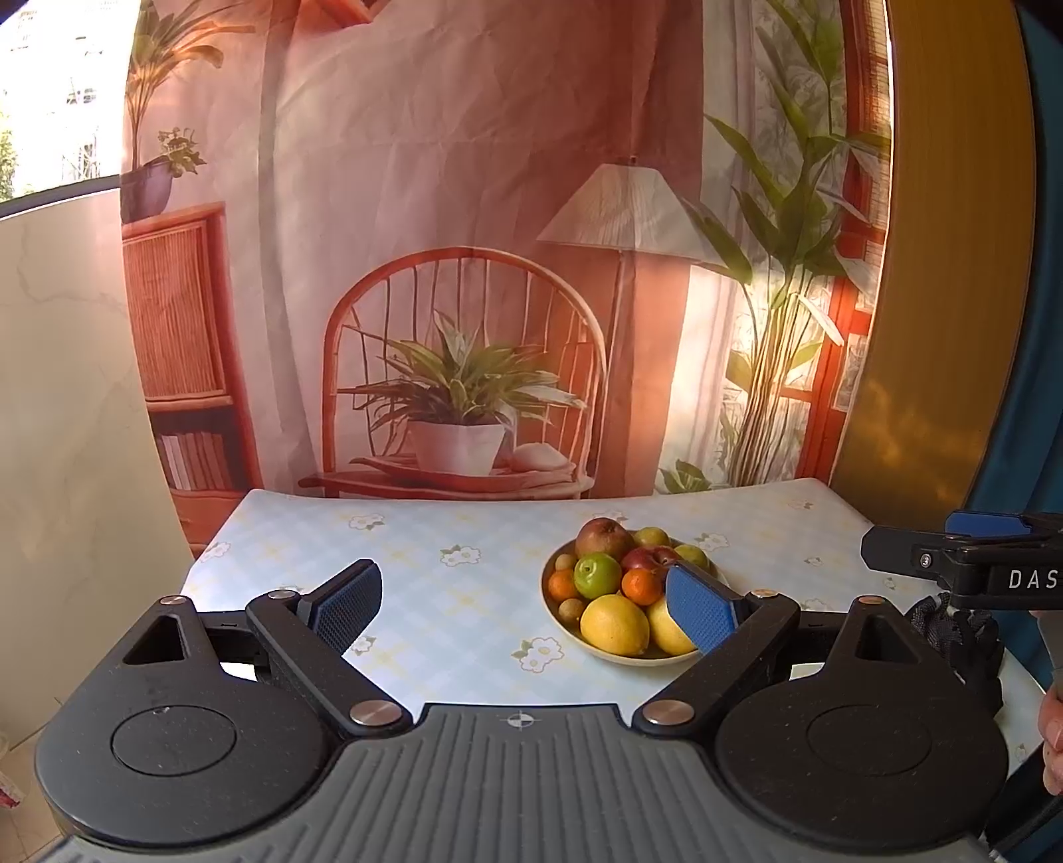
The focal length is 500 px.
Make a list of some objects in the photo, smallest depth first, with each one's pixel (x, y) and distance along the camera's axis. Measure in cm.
yellow fruit: [613, 624]; 39.5 cm
yellow fruit: [667, 634]; 39.6 cm
bowl: [654, 656]; 40.5 cm
orange fruit: [643, 587]; 41.1 cm
green apple: [596, 575]; 43.6 cm
brown round fruit: [570, 611]; 43.7 cm
red apple: [655, 558]; 45.4 cm
orange fruit: [561, 587]; 46.4 cm
green apple: [693, 554]; 48.5 cm
brown round fruit: [606, 536]; 49.4 cm
green apple: [650, 536]; 51.5 cm

